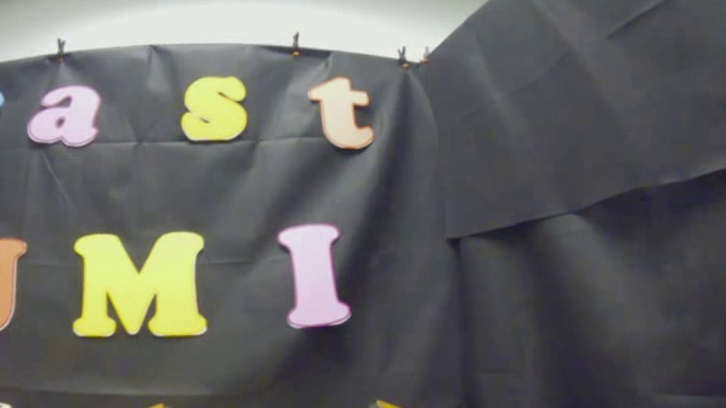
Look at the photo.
Comparing the surface at (499, 180) with the surface at (298, 102), the nearer to the camera is the surface at (499, 180).
From where the picture was taken, the surface at (369, 249) is about 1.117 m away.
As far as I can tell, the surface at (18, 187) is 0.792 m from the camera.
From the lens, the surface at (440, 349) is about 1.046 m away.
